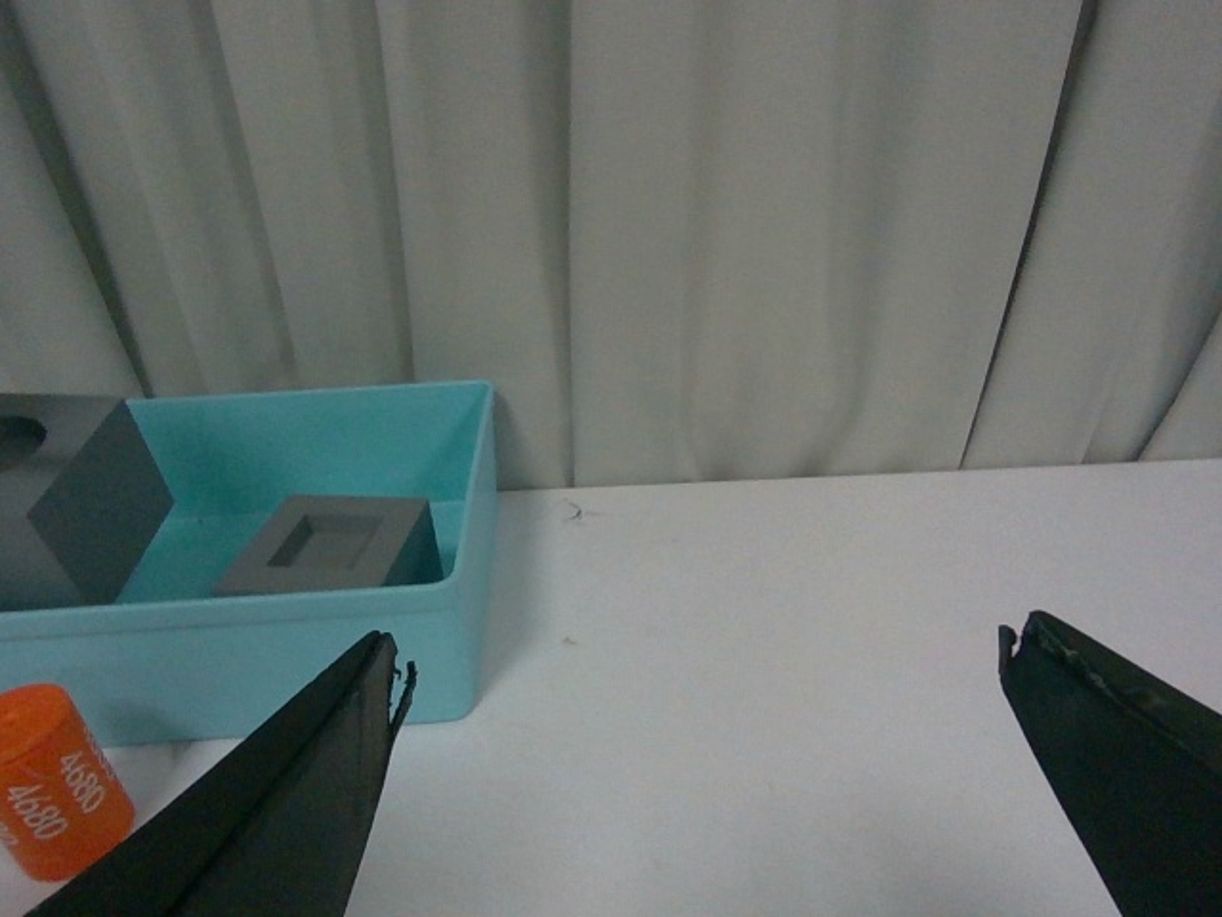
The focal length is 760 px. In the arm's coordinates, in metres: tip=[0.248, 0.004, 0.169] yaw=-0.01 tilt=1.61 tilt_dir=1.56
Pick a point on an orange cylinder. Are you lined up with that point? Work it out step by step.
Orange cylinder: pixel (48, 774)
Spot straight below the gripper: below the picture
Gap right in the picture: about -0.251 m
Gap up in the picture: about 0.142 m
Picture right, in the arm's axes = (cos(yaw), sin(yaw)) = (cos(-0.01), sin(-0.01)) = (1.000, -0.010)
Picture up, in the arm's axes = (-sin(yaw), cos(yaw)) = (0.010, 1.000)
Move = gap right * picture right + gap up * picture up = -0.251 * (1.000, -0.010) + 0.142 * (0.010, 1.000) = (-0.250, 0.145) m
Target = tip + move = (0.248, 0.004) + (-0.250, 0.145) = (-0.002, 0.149) m
Distance to move = sqrt((-0.250)^2 + 0.145^2) = 0.289 m
Lined up (within 0.02 m)? 0.289 >= 0.02, so no
